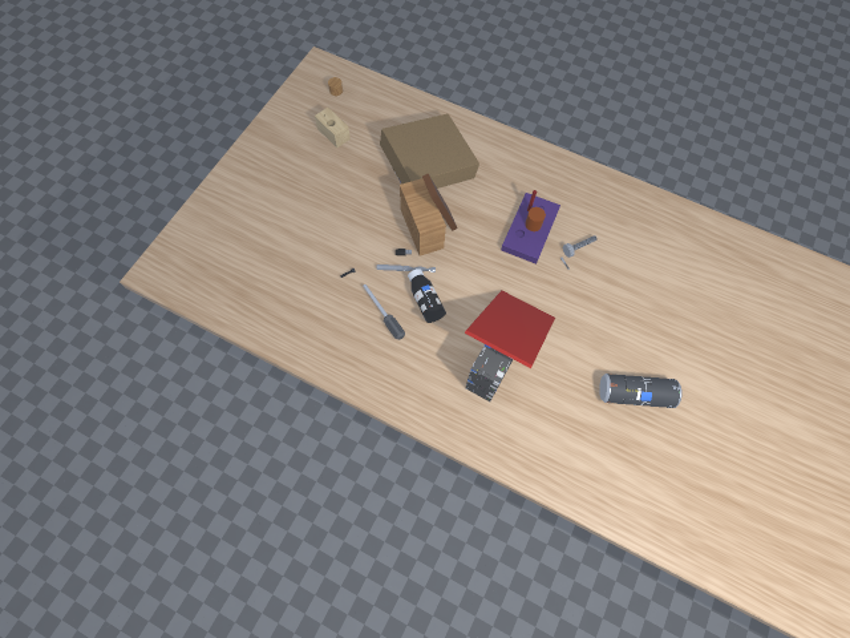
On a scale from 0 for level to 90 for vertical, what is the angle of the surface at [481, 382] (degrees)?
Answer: About 89 degrees
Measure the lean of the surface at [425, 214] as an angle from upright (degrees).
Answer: About 90 degrees
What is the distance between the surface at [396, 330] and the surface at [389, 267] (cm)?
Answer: About 14.2 centimetres
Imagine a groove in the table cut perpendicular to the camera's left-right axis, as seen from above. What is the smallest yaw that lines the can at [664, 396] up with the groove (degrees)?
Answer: About 88 degrees
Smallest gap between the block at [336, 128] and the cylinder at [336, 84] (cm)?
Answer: About 7.4 centimetres
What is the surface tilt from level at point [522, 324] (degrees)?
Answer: About 43 degrees
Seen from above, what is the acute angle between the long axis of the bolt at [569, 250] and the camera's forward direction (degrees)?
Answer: About 61 degrees
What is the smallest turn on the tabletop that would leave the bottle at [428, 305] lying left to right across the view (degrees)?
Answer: About 66 degrees
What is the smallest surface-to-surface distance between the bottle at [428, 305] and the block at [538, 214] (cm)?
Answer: About 17.0 centimetres
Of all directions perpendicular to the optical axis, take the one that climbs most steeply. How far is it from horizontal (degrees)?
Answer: About 23 degrees
